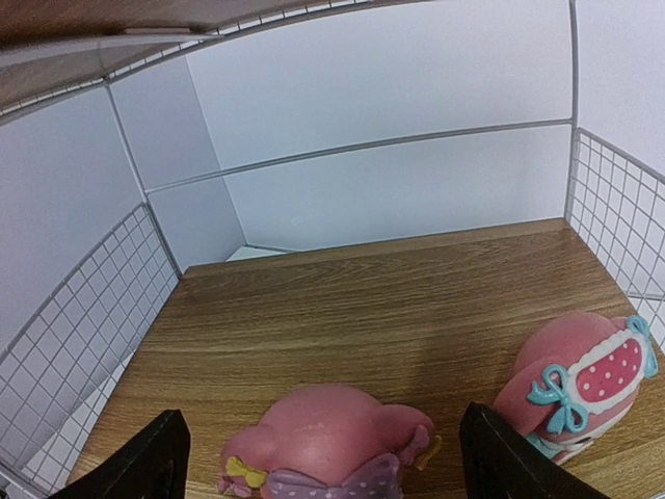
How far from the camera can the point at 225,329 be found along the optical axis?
20.1 centimetres

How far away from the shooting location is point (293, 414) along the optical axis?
81 millimetres

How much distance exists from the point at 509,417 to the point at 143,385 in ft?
0.589

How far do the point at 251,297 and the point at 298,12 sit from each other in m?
0.171

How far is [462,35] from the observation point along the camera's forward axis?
1.301ft

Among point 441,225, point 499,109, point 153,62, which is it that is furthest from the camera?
point 441,225

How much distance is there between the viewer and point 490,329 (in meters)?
0.156

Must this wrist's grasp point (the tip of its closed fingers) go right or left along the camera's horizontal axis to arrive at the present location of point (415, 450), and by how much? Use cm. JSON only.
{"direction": "right", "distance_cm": 2.3}

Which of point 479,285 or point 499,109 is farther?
point 499,109

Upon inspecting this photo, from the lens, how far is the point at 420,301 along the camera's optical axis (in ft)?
0.605

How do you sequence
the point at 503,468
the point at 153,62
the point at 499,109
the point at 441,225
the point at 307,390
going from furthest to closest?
the point at 441,225, the point at 499,109, the point at 153,62, the point at 307,390, the point at 503,468

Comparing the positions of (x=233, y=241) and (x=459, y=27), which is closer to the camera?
(x=459, y=27)

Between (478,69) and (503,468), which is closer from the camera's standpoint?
(503,468)

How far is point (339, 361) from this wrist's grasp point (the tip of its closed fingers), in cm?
7.0

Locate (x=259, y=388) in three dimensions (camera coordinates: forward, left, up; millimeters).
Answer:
(159, 31, -65)

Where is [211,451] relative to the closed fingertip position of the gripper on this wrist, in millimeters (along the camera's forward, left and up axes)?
(39, 48, -35)

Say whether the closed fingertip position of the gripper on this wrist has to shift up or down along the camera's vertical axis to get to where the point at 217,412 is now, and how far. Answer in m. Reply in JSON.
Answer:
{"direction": "down", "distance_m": 0.023}

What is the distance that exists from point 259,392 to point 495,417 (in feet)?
0.361

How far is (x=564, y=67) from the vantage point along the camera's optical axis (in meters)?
0.352

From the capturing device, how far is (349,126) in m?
0.563

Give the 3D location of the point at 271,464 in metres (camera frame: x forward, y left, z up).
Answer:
(0.072, 0.012, -0.049)

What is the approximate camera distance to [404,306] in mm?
184

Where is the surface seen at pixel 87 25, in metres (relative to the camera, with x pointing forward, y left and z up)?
(0.066, 0.062, 0.059)

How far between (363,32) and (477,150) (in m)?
0.241

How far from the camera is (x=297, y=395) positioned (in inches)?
3.50

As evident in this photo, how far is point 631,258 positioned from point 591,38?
0.330 m

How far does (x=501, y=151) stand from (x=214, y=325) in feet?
1.487
